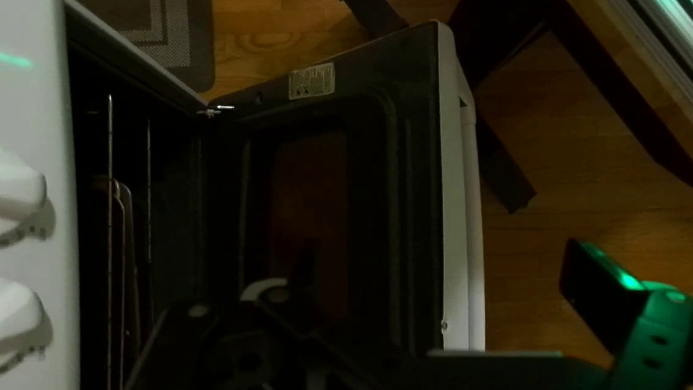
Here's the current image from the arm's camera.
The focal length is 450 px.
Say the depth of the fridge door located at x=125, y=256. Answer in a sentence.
This photo doesn't show any fridge door.
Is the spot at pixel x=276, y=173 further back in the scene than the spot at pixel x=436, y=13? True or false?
False.
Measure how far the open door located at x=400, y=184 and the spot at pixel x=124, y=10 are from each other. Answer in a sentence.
It comes to 37.4 in.
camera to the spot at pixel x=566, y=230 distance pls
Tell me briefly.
Maybe 44.4 in.
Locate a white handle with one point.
x=473, y=258
